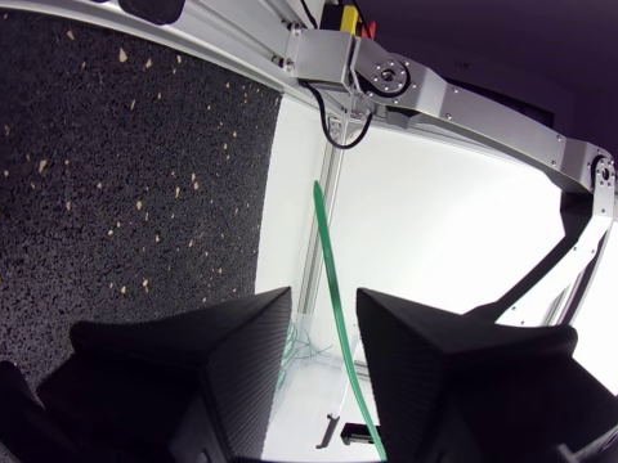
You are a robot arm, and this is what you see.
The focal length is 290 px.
1. please estimate depth for the surface at 271,230
[m] Tell me briefly.
Roughly 0.45 m.
2. As seen in the photo, which lies farther from the camera: the surface at 296,18 or the surface at 124,284? Tell me briefly.
the surface at 296,18
3. 1 m — is the surface at 365,261 closer than that to the camera?
yes
4. distance the surface at 271,230 and the surface at 408,100
[m] Tell me briefly.
It comes to 0.28 m.
5. Give an estimate of the distance between the surface at 365,261 and the surface at 124,284. [m] Tell me briefly.
0.66 m
6. Report the point-to-point distance between the surface at 469,283 and the surface at 193,157. [m] Tell me briefly.
About 0.74 m, straight-line.
